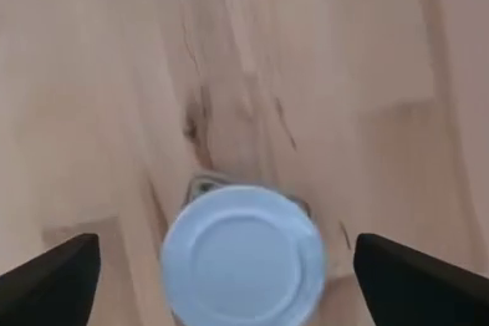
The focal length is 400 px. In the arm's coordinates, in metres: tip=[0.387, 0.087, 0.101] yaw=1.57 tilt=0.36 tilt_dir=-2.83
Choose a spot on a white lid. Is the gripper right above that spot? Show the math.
White lid: pixel (242, 263)
Going straight down, the gripper lands at: (233, 254)
Gap right in the picture ≈ 0.002 m
Gap up in the picture ≈ -0.001 m
Picture right, in the arm's axes = (cos(yaw), sin(yaw)) = (cos(1.57), sin(1.57)) = (0.001, 1.000)
Picture up, in the arm's axes = (-sin(yaw), cos(yaw)) = (-1.000, 0.001)
Move = gap right × picture right + gap up × picture up = 0.002 × (0.001, 1.000) + (-0.001) × (-1.000, 0.001) = (0.001, 0.002) m
Target = tip + move = (0.387, 0.087) + (0.001, 0.002) = (0.388, 0.089) m
Length of the move = √(0.001² + 0.002²) = 0.002 m
Lined up (within 0.02 m)? 0.002 < 0.02, so yes
